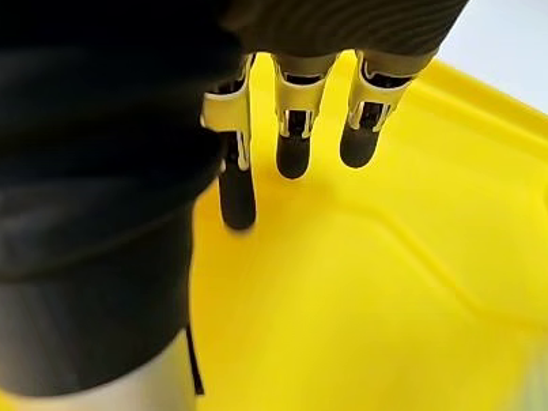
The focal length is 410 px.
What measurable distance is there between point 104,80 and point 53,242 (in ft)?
0.062

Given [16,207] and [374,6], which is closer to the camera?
[16,207]

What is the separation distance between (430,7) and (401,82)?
0.045 metres

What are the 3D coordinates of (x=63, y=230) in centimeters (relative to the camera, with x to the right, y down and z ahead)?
(-2.4, 0.3, 4.6)

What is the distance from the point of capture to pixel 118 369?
0.192 feet

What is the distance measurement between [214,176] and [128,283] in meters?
0.019

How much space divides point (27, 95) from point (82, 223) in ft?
0.048

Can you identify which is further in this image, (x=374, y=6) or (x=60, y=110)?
(x=374, y=6)

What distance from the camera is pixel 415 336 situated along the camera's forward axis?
19.8 cm

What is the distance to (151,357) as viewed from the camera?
0.202 feet

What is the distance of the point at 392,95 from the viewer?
12.5 cm

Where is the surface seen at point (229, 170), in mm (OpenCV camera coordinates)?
(-17, -13, 156)

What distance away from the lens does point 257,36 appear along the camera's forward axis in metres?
0.073

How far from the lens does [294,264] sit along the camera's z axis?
0.621 feet

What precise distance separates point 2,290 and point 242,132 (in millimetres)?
102

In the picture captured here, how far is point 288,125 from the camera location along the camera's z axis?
0.475 feet

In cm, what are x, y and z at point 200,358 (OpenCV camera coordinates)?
(-2.9, 6.0, 16.1)

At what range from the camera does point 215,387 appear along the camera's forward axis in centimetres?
16.0

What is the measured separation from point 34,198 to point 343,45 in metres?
0.061

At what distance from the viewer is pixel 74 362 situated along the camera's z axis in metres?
0.055
